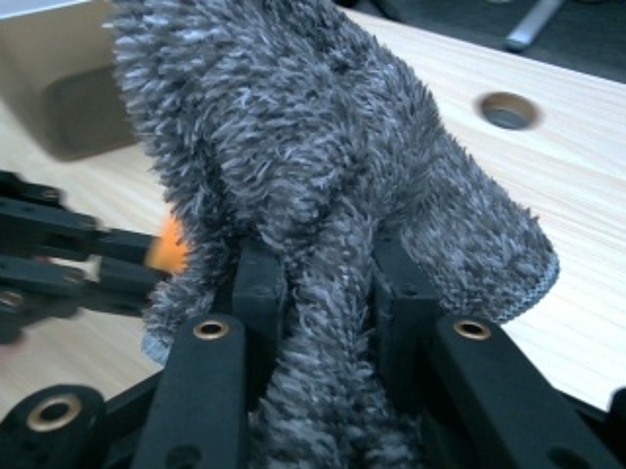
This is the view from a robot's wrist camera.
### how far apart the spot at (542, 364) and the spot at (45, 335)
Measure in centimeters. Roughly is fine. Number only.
28

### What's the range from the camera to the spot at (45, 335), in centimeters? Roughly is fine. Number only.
24

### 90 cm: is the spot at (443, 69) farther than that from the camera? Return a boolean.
False

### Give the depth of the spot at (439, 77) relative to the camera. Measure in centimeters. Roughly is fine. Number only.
39

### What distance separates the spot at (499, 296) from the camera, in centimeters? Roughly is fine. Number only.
12

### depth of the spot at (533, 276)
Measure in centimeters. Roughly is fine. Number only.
13

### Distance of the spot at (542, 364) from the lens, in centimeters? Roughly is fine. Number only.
24

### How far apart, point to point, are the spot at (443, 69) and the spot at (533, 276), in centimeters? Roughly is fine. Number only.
32

